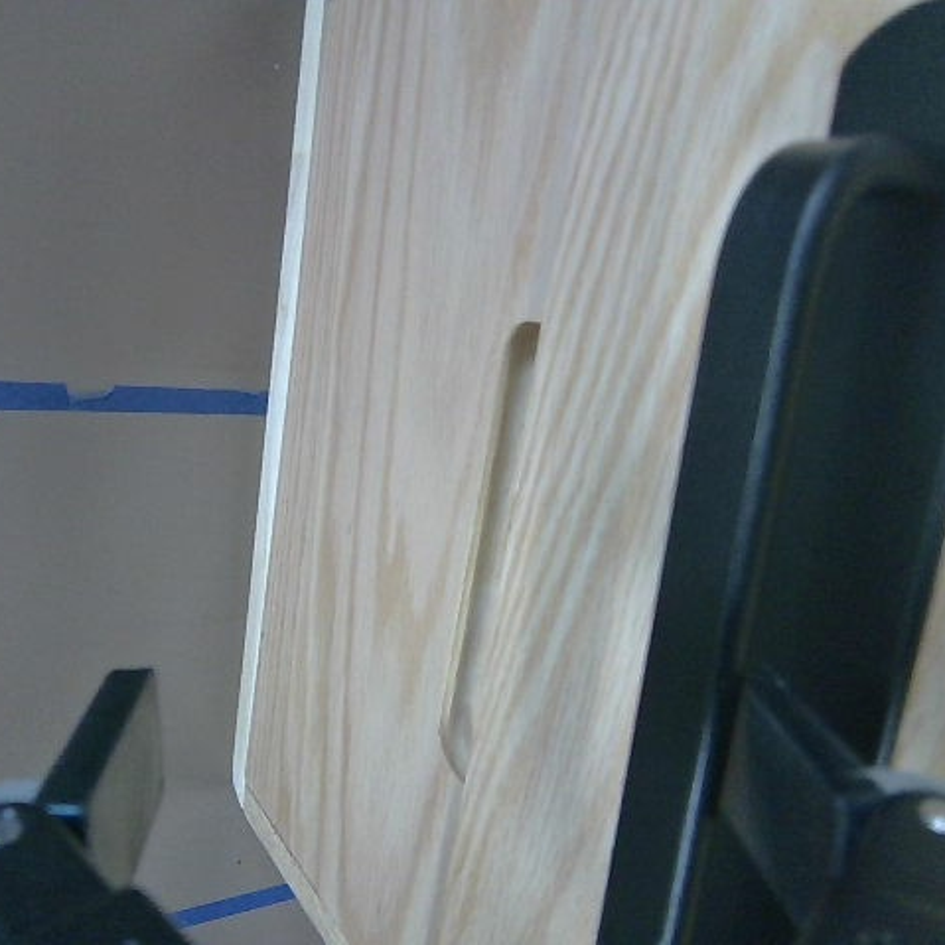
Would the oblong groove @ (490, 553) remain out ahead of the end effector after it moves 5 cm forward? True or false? True.
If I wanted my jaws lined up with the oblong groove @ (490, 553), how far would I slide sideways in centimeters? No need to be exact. Right by 2 cm.
